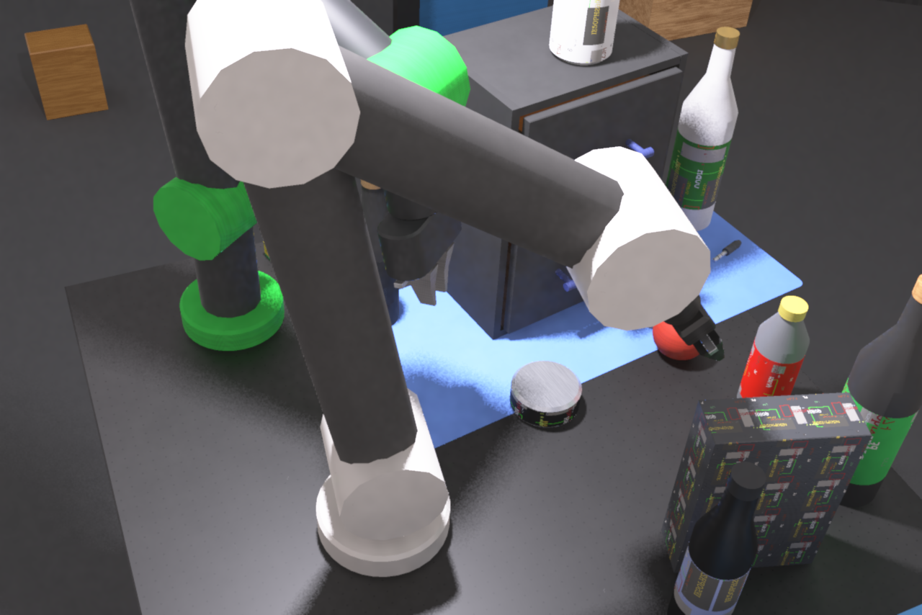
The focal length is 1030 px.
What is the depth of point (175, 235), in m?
1.211
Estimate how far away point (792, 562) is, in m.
1.098
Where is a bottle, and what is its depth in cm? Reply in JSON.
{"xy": [720, 549], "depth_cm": 93.1}
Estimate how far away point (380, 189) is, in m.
1.214
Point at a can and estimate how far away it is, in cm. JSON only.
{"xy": [545, 394], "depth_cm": 122.3}
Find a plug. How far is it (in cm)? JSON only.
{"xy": [727, 250], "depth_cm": 147.8}
